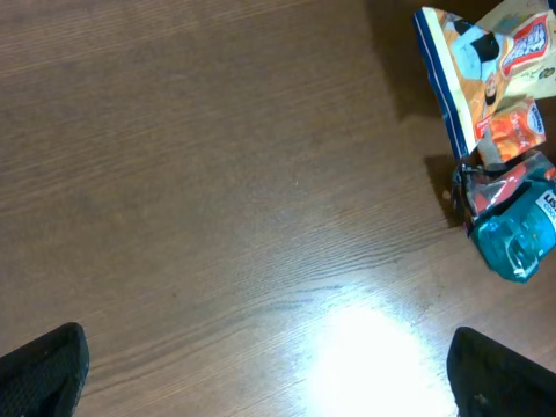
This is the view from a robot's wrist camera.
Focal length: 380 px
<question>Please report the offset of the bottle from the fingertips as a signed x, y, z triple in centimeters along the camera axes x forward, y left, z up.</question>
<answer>[29.9, -26.4, 0.2]</answer>
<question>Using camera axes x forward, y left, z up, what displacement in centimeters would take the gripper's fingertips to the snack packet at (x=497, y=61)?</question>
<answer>[23.7, -20.6, 16.4]</answer>
